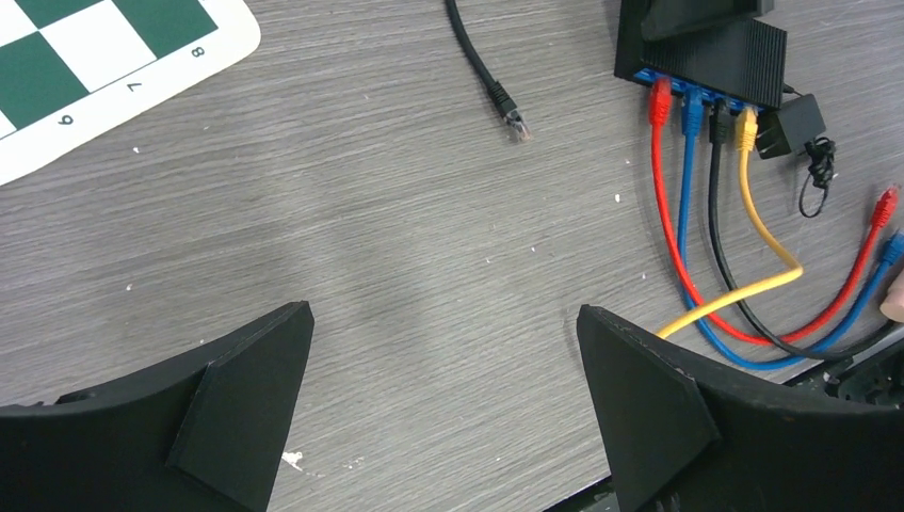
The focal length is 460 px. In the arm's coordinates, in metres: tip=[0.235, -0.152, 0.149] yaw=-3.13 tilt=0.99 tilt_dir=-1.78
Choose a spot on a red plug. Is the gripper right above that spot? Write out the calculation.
Red plug: at (661, 101)
Going straight down, the gripper lands at: (374, 305)
Error right in the picture ≈ 0.204 m
Error up in the picture ≈ 0.145 m
Picture right, in the arm's axes = (cos(yaw), sin(yaw)) = (cos(-3.13), sin(-3.13)) = (-1.000, -0.012)
Picture up, in the arm's axes = (-sin(yaw), cos(yaw)) = (0.012, -1.000)
Move = error right × picture right + error up × picture up = 0.204 × (-1.000, -0.012) + 0.145 × (0.012, -1.000) = (-0.202, -0.147) m
New position = tip + move = (0.235, -0.152) + (-0.202, -0.147) = (0.033, -0.299) m
Distance to move = √((-0.202)² + (-0.147)²) = 0.250 m
Lined up (within 0.02 m)? 0.250 ≥ 0.02, so no
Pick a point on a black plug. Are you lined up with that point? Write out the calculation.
Black plug: at (721, 115)
Going straight down, the gripper lands at: (374, 305)
Error right in the picture ≈ 0.265 m
Error up in the picture ≈ 0.143 m
Picture right, in the arm's axes = (cos(yaw), sin(yaw)) = (cos(-3.13), sin(-3.13)) = (-1.000, -0.012)
Picture up, in the arm's axes = (-sin(yaw), cos(yaw)) = (0.012, -1.000)
Move = error right × picture right + error up × picture up = 0.265 × (-1.000, -0.012) + 0.143 × (0.012, -1.000) = (-0.263, -0.146) m
New position = tip + move = (0.235, -0.152) + (-0.263, -0.146) = (-0.028, -0.298) m
Distance to move = √((-0.263)² + (-0.146)²) = 0.301 m
Lined up (within 0.02 m)? 0.301 ≥ 0.02, so no
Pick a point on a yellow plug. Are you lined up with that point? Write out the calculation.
Yellow plug: at (748, 126)
Going straight down, the gripper lands at: (374, 305)
Error right in the picture ≈ 0.291 m
Error up in the picture ≈ 0.137 m
Picture right, in the arm's axes = (cos(yaw), sin(yaw)) = (cos(-3.13), sin(-3.13)) = (-1.000, -0.012)
Picture up, in the arm's axes = (-sin(yaw), cos(yaw)) = (0.012, -1.000)
Move = error right × picture right + error up × picture up = 0.291 × (-1.000, -0.012) + 0.137 × (0.012, -1.000) = (-0.289, -0.140) m
New position = tip + move = (0.235, -0.152) + (-0.289, -0.140) = (-0.054, -0.292) m
Distance to move = √((-0.289)² + (-0.140)²) = 0.321 m
Lined up (within 0.02 m)? 0.321 ≥ 0.02, so no
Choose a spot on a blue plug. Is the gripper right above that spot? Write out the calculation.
Blue plug: at (691, 104)
Going straight down, the gripper lands at: (374, 305)
Error right in the picture ≈ 0.233 m
Error up in the picture ≈ 0.147 m
Picture right, in the arm's axes = (cos(yaw), sin(yaw)) = (cos(-3.13), sin(-3.13)) = (-1.000, -0.012)
Picture up, in the arm's axes = (-sin(yaw), cos(yaw)) = (0.012, -1.000)
Move = error right × picture right + error up × picture up = 0.233 × (-1.000, -0.012) + 0.147 × (0.012, -1.000) = (-0.231, -0.150) m
New position = tip + move = (0.235, -0.152) + (-0.231, -0.150) = (0.004, -0.302) m
Distance to move = √((-0.231)² + (-0.150)²) = 0.275 m
Lined up (within 0.02 m)? 0.275 ≥ 0.02, so no
